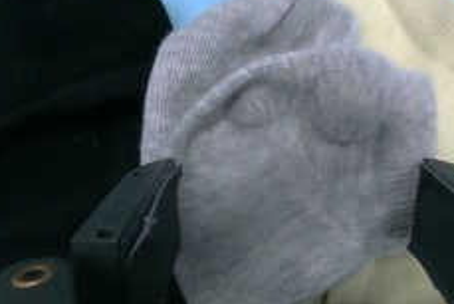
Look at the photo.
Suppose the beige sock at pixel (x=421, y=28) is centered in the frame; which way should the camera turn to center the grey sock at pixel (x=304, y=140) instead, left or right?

Left.

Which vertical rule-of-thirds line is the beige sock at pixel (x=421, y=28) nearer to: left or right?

Right.

